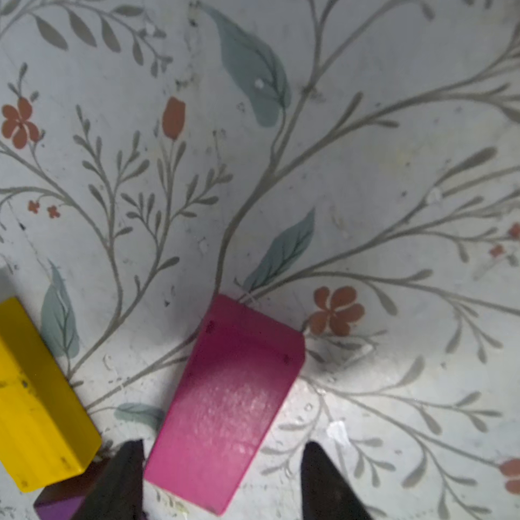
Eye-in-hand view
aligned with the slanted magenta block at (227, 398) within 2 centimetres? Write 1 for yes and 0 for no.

1

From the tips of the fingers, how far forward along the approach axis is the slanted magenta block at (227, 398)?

around 0.5 inches

